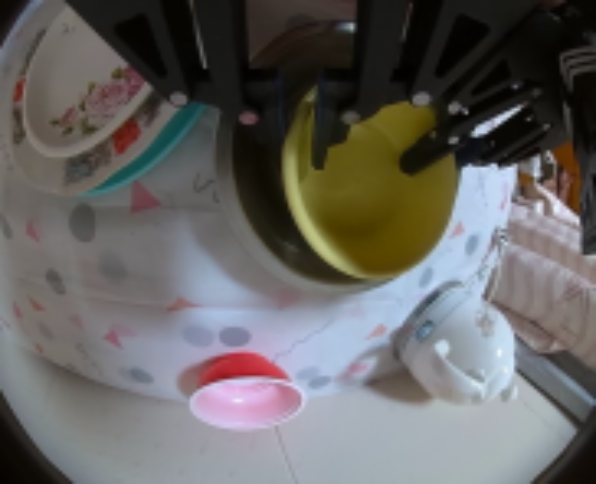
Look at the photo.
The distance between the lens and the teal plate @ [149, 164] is 11.9 cm.
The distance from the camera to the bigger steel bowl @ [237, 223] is 11.1 cm.
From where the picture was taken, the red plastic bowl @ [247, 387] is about 21.5 cm away.
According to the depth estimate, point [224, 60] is 4.8 cm from the camera.
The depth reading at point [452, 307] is 23.1 cm.
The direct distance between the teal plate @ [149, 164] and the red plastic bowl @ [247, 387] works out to 25.0 cm.
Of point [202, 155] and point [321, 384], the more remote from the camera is point [321, 384].
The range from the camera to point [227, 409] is 18.0 cm.
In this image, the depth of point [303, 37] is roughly 8.8 cm.
